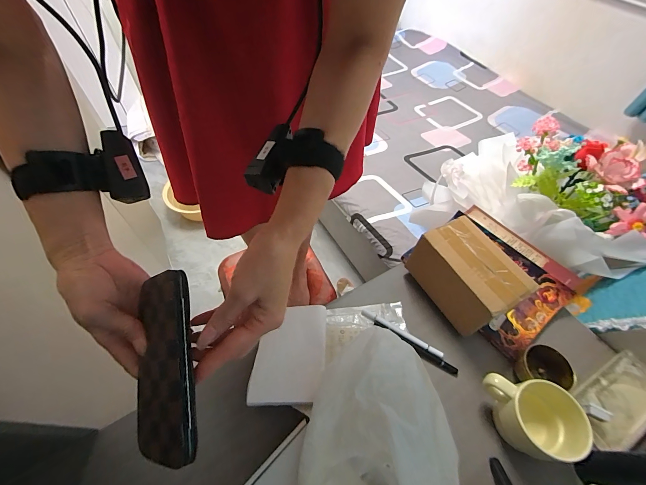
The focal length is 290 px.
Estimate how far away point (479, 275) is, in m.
0.42
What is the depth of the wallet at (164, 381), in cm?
25.1
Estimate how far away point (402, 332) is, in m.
0.47
